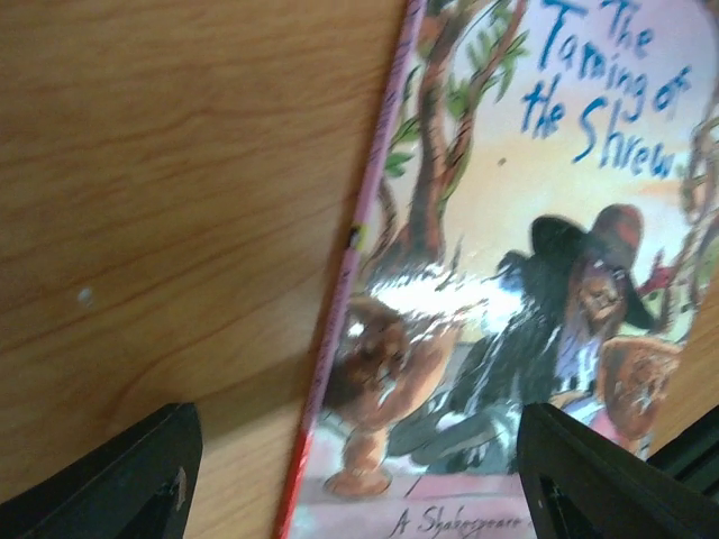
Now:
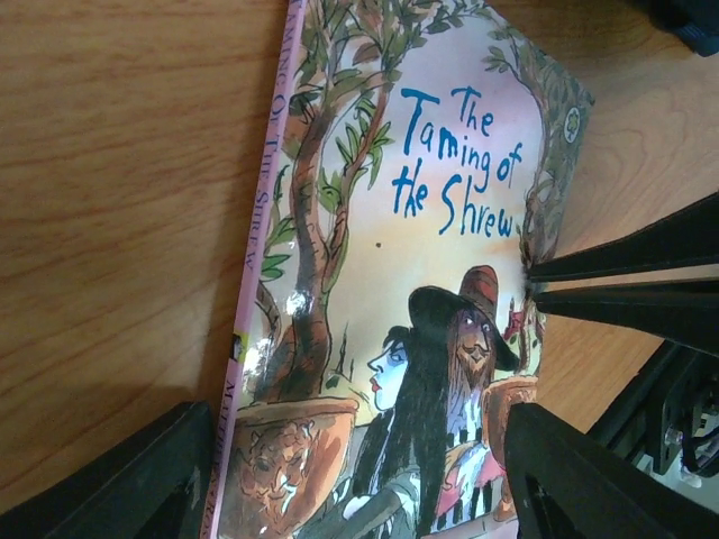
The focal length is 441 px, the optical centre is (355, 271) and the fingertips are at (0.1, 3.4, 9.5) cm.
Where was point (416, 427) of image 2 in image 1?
[522, 360]
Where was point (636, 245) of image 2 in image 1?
out of view
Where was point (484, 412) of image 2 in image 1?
[602, 366]
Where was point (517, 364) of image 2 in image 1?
[654, 324]
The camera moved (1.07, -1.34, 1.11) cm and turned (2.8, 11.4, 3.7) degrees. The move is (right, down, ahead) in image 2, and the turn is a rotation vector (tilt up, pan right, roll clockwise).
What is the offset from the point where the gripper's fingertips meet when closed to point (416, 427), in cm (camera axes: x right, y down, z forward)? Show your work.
Same point in image 1: (522, 360)
Lens distortion: small
Corrected for the turn = (522, 360) rotated by (-2.8, -11.4, -3.7) degrees = (434, 369)
Parallax in y = 369 - 427 = -58 px
Pixels from centre = 369 - 271 = 98 px
Depth = (focal length * move down - pixels from centre * move ahead) / parallax = (441 * (-1.34) - 98 * 1.11) / (-58) = (-590.94 - 108.78) / (-58) = -699.72 / (-58) = 12.1 cm
Right of the camera = (x - centre x) * depth / focal length = (416 - 355) * 12.1 / 441 = 1.7 cm
Down from the camera = (y - centre y) * depth / focal length = (427 - 271) * 12.1 / 441 = 4.3 cm
Offset = (right, down, depth) - fingertips = (1.7, 4.3, 12.1) - (0.1, 3.4, 9.5) = (1.6, 0.9, 2.6) cm
Is that point where the fingertips would close? no
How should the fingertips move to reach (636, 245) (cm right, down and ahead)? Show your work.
Same point in image 1: out of view, so can't triangulate
Depth ~ 12.4 cm
Right of the camera = (x - centre x) * depth / focal length = (636 - 355) * 12.4 / 441 = 7.9 cm
Down from the camera = (y - centre y) * depth / focal length = (245 - 271) * 12.4 / 441 = -0.7 cm
Offset = (right, down, depth) - fingertips = (7.9, -0.7, 12.4) - (0.1, 3.4, 9.5) = (7.8, -4.1, 2.9) cm
Is that point where the fingertips would close? no
